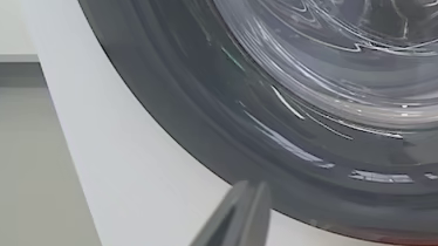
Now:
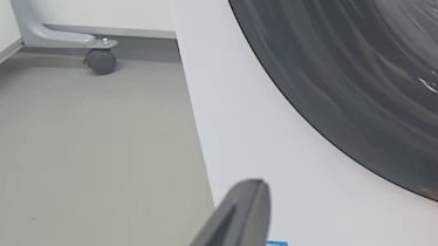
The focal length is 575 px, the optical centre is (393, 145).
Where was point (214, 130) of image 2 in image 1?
[88, 147]
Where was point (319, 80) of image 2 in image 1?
[186, 90]
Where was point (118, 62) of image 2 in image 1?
out of view
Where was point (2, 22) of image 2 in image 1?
out of view
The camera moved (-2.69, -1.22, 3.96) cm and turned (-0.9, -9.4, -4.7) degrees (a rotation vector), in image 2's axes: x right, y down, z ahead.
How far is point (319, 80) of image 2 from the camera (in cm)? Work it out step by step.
In image 1: (186, 90)
Lens distortion: small
Without the rotation = (186, 90) rotated by (0.9, 9.4, 4.7) degrees = (292, 71)
Shift in x = 292 − 319 = -27 px
Pixels from centre = 292 − 393 = -101 px
Depth = (focal length × move right − pixels from centre × move ahead) ÷ shift = (575 × (-2.69) − (-101) × 3.96) ÷ (-27) = (-1546.75 − (-399.96)) ÷ (-27) = -1146.79 ÷ (-27) = 42.5 cm
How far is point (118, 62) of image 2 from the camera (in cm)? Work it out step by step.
In image 1: out of view, so can't triangulate
Estimated depth ≈ 123.6 cm
